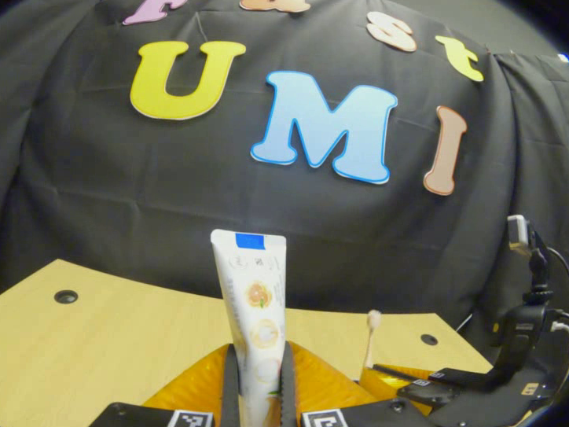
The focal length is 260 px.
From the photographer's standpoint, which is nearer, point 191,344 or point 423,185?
point 191,344

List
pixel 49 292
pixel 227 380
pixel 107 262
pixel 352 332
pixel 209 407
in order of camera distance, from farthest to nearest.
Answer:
pixel 107 262
pixel 352 332
pixel 49 292
pixel 227 380
pixel 209 407

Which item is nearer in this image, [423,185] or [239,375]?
[239,375]

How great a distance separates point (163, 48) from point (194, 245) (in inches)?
27.21

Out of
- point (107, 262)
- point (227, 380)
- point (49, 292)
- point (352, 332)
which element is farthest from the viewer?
point (107, 262)

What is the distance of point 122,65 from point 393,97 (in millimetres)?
804

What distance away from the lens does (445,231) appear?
673 mm

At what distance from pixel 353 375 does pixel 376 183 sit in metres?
0.52

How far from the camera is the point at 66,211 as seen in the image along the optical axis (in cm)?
54.6

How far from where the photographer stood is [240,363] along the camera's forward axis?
0.10m

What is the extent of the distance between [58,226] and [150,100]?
1.711 feet

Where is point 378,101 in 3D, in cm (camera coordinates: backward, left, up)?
(-60.3, -26.8, 35.6)

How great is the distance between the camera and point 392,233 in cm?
66.9

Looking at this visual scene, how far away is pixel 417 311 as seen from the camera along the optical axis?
719 mm

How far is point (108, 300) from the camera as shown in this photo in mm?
405

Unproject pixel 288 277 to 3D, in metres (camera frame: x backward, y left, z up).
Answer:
(-0.668, -0.014, -0.200)

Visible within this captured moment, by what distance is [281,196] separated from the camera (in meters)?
0.64

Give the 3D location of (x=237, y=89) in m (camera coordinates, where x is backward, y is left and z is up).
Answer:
(-0.597, 0.116, 0.385)

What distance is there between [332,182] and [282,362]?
586 mm

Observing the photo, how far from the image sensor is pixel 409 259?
2.241 feet

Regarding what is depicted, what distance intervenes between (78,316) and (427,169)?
0.94 meters

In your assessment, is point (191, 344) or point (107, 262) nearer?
point (191, 344)

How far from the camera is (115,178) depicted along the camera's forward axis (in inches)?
22.54
